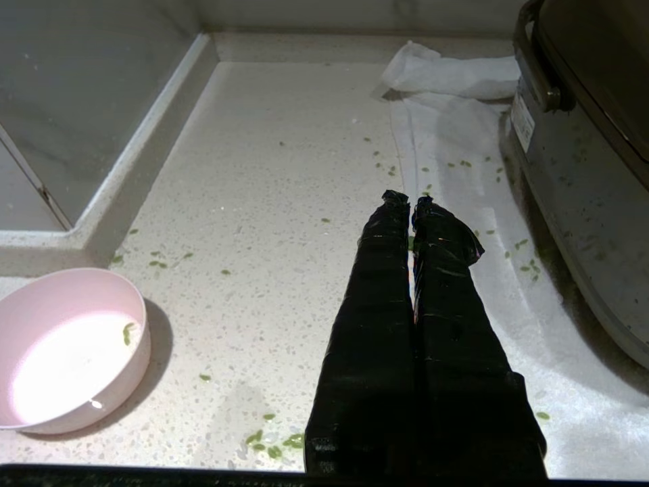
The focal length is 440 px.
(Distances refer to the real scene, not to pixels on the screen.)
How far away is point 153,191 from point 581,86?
35.0 centimetres

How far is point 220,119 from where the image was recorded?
0.48 metres

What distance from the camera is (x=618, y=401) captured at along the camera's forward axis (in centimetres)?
27.5

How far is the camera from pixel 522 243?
1.193ft

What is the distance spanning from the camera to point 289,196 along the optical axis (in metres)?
0.40

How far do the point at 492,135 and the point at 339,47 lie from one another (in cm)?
24.5

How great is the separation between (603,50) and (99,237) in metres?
0.36

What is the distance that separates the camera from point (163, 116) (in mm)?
440

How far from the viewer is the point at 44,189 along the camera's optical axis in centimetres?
30.4

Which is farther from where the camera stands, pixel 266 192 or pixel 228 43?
pixel 228 43

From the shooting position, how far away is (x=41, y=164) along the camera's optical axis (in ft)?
0.98

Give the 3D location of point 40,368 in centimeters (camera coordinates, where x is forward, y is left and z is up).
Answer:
(31.4, 19.3, -8.6)

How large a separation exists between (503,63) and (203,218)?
0.41 meters

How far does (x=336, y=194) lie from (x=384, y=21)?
0.30 metres

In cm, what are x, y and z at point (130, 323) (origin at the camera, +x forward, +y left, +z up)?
(32.5, 13.8, -5.7)

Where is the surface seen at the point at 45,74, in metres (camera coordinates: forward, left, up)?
(0.306, 0.183, 0.111)

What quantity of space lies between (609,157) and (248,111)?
36.2 cm

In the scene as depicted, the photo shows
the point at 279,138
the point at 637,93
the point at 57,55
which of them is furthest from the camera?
the point at 279,138

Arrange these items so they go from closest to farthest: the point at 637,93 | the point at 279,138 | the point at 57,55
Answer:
the point at 637,93 < the point at 57,55 < the point at 279,138

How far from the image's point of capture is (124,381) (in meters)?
0.28

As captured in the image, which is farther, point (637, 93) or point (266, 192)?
point (266, 192)

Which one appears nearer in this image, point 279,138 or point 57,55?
point 57,55

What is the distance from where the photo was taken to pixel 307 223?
15.03 inches
